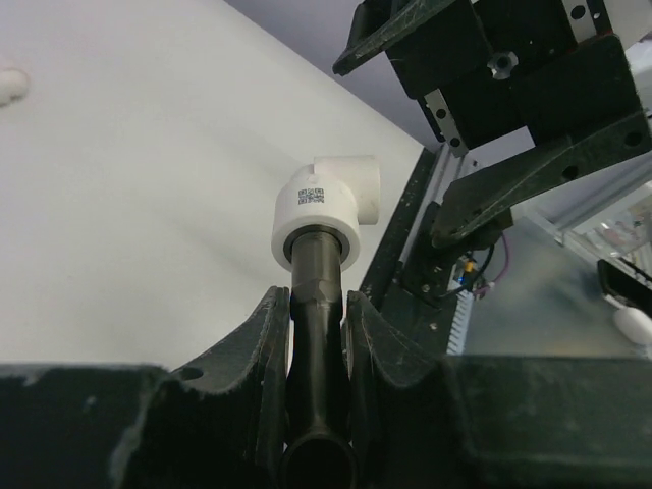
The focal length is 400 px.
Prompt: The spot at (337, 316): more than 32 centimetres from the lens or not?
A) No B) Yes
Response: A)

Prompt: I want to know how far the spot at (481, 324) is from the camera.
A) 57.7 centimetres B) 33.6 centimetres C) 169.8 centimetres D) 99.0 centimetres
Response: A)

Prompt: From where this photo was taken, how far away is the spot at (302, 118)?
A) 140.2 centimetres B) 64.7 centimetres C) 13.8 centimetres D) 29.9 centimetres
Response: B)

